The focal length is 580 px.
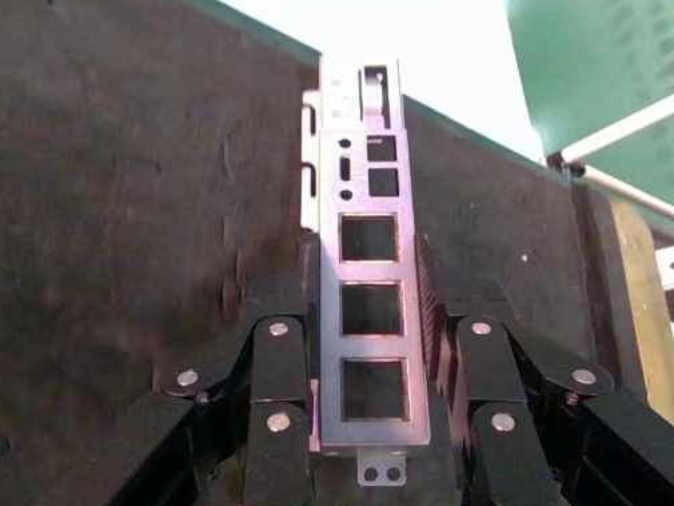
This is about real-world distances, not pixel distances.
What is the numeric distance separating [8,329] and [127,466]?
2.75 inches

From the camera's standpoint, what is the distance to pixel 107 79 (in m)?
0.168

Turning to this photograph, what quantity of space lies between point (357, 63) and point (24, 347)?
0.141 metres

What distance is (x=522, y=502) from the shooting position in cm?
8.3

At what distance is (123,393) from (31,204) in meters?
0.054

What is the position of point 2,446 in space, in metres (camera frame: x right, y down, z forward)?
(-0.077, 0.045, 0.133)

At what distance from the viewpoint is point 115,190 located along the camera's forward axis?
6.39 inches

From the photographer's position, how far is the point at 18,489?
0.133 m

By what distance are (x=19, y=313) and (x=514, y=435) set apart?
0.383 ft

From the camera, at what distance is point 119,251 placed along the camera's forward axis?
159mm

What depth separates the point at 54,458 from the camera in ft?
0.455

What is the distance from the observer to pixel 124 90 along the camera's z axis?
0.562 ft

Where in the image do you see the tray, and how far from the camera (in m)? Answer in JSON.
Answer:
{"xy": [7, 232], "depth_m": 0.143}

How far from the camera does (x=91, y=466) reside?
8.8 centimetres

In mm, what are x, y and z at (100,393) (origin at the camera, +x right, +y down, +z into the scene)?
(-61, 36, 148)
